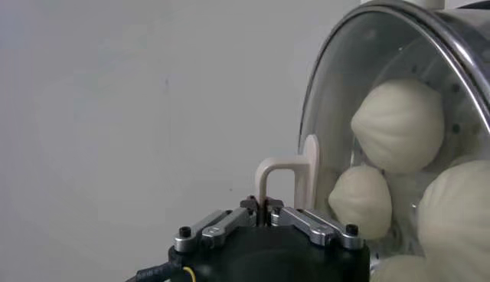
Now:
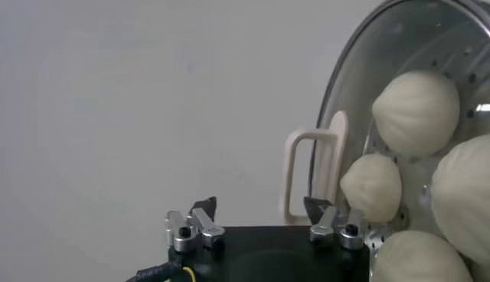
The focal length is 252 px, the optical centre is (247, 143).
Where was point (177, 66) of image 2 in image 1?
[154, 80]
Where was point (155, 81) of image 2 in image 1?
[133, 99]
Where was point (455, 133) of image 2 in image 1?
[441, 149]
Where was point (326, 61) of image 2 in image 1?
[308, 60]
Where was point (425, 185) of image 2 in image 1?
[414, 205]
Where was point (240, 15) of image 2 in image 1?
[213, 21]
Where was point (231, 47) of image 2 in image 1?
[208, 55]
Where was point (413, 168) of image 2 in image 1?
[403, 180]
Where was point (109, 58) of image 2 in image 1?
[83, 80]
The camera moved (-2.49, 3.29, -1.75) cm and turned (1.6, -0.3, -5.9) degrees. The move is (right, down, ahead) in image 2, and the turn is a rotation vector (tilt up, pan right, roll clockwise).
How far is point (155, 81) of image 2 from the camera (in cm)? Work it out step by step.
Match in image 1: (133, 99)
Lens distortion: small
With the camera's turn undone = (133, 99) rotated by (-1.6, 0.3, 5.9) degrees = (140, 95)
Disparity in x = 140 - 155 = -15 px
Pixels from centre = 140 - 247 = -107 px
Depth = (focal length * move right - pixels from centre * move ahead) / disparity = (252 * (-2.49) - (-107) * (-1.75)) / (-15) = (-627.48 - 187.25) / (-15) = -814.73 / (-15) = 54.3 cm
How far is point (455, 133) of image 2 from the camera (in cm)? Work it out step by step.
Match in image 1: (441, 149)
Lens distortion: small
With the camera's turn undone = (441, 149) rotated by (-1.6, 0.3, 5.9) degrees = (442, 176)
Disparity in y = 176 - 133 = 43 px
Pixels from centre = 176 - 143 = 33 px
Depth = (focal length * move down - pixels from centre * move ahead) / disparity = (252 * 3.29 - 33 * (-1.75)) / 43 = (829.08 - (-57.75)) / 43 = 886.83 / 43 = 20.6 cm
